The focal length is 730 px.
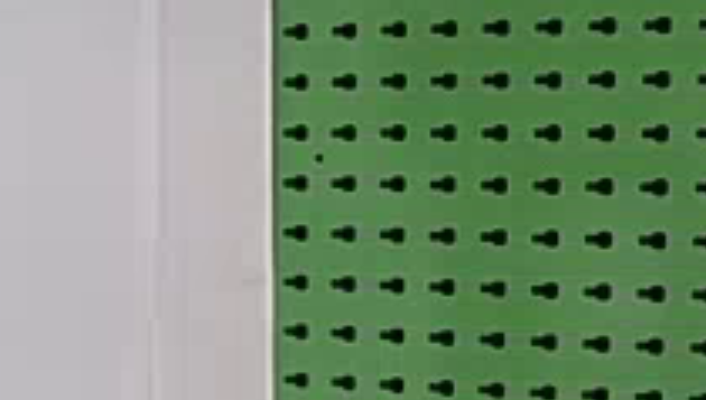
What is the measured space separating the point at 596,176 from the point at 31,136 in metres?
0.457

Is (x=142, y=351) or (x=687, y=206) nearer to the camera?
(x=142, y=351)

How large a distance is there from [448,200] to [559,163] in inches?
4.41

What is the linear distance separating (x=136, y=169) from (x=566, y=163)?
371 millimetres

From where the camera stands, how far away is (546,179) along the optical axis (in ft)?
2.198

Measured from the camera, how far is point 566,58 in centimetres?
66.1

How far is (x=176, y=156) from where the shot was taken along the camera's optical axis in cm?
59.1

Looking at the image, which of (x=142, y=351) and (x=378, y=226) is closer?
(x=142, y=351)

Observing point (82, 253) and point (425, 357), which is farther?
point (425, 357)

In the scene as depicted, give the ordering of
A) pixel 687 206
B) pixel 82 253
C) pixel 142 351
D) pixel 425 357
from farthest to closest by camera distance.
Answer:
pixel 425 357 > pixel 687 206 > pixel 142 351 > pixel 82 253

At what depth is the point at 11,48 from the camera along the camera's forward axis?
442 millimetres

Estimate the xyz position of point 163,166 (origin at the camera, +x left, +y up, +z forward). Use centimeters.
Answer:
(13.8, 2.5, 57.5)

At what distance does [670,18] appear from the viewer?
2.070 ft

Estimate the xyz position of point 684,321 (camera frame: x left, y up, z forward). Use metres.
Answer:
(-0.307, -0.113, 0.633)

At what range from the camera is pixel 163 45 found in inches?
22.46

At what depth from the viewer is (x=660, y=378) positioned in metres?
0.640

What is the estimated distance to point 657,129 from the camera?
0.641m

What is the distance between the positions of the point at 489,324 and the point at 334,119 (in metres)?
0.252

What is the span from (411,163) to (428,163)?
0.017 m

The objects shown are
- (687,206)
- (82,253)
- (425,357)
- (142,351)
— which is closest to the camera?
(82,253)

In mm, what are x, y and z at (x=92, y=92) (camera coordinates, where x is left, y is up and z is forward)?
(163, 68, 499)

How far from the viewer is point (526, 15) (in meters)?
0.672

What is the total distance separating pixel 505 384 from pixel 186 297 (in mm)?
306
